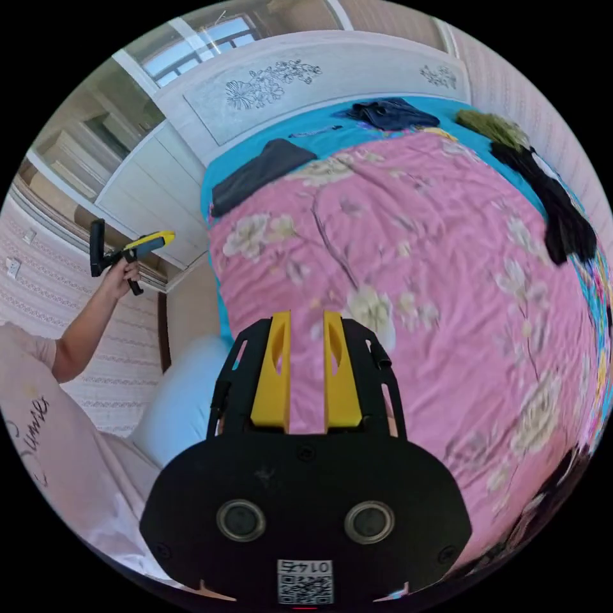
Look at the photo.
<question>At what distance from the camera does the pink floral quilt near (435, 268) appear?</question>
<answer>9 in</answer>
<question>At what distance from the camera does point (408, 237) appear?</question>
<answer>10 in</answer>
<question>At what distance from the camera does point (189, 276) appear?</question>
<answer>51 in</answer>
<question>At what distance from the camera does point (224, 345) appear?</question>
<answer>14 in</answer>
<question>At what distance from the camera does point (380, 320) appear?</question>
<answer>9 in</answer>
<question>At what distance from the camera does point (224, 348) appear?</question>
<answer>13 in</answer>
